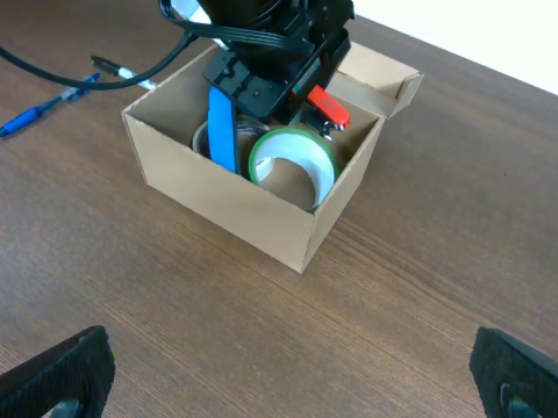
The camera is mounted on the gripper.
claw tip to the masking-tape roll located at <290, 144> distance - 12 inches
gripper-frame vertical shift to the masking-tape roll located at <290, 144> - down 1 inch
